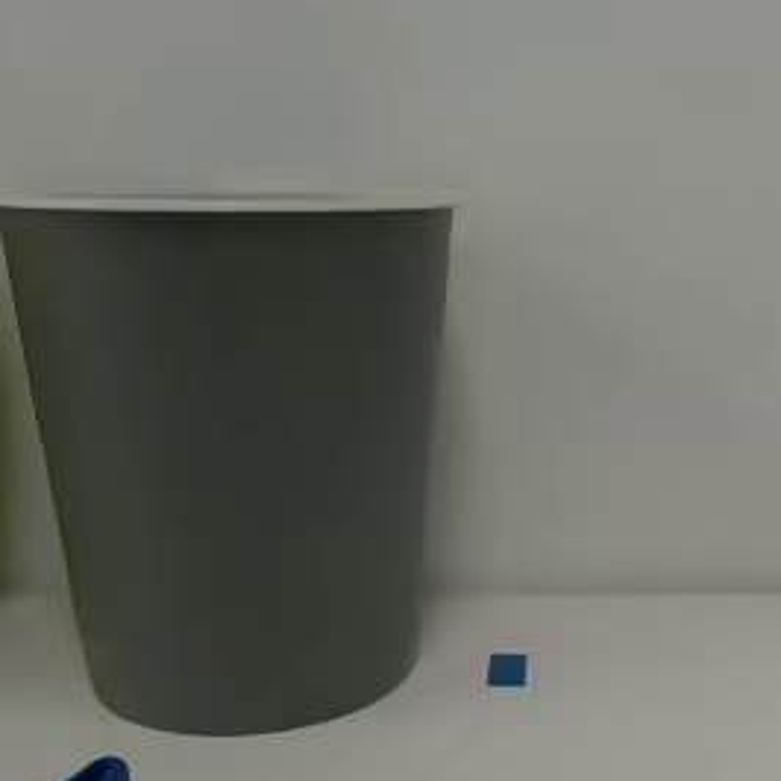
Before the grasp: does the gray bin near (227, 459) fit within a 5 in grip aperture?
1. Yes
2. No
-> 2
